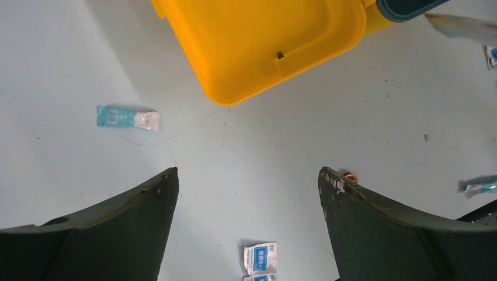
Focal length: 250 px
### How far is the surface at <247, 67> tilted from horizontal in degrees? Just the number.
16

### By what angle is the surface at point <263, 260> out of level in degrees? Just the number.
4

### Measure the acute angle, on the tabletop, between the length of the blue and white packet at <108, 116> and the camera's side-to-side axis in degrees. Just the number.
7

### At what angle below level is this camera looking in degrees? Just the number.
79

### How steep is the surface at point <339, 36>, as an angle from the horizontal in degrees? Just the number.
45

